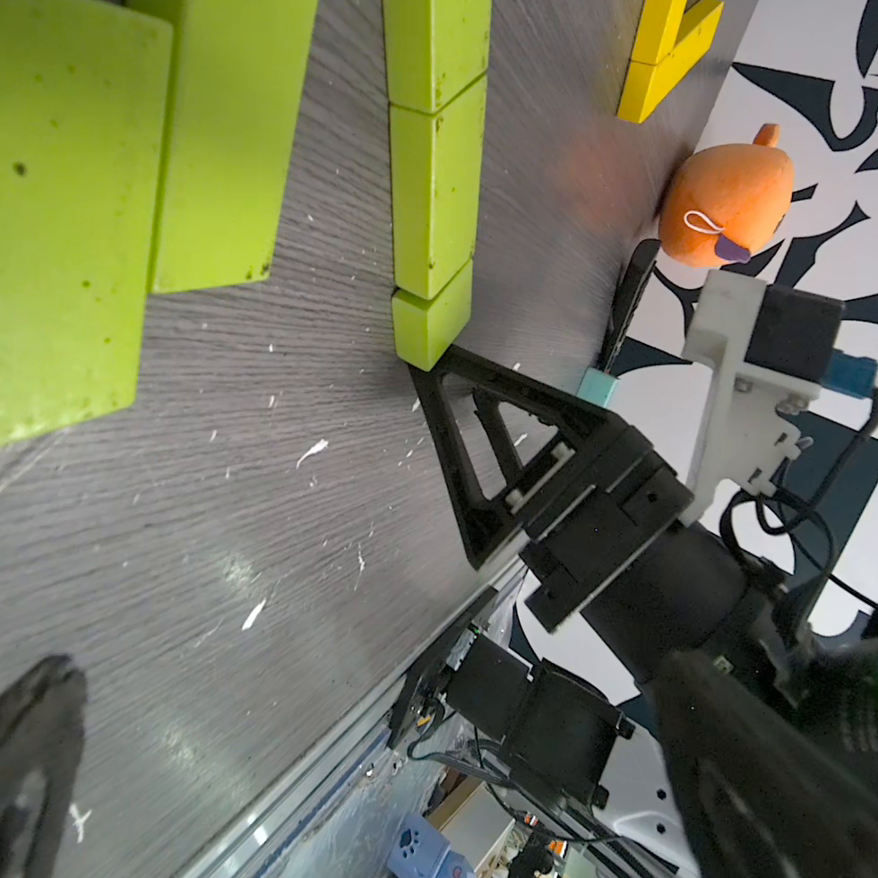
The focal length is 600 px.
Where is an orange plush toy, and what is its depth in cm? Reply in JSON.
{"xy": [723, 206], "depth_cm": 53.9}
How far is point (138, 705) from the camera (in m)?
0.171
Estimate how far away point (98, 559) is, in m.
0.136
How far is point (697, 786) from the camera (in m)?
0.078
